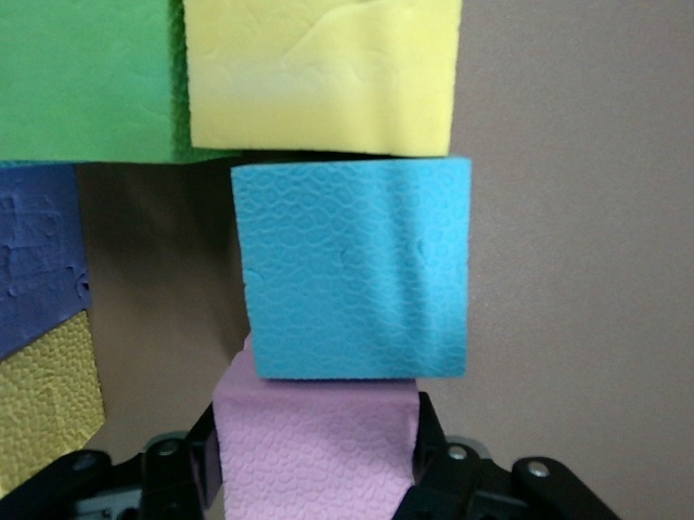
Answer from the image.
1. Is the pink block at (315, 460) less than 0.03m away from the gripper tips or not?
No
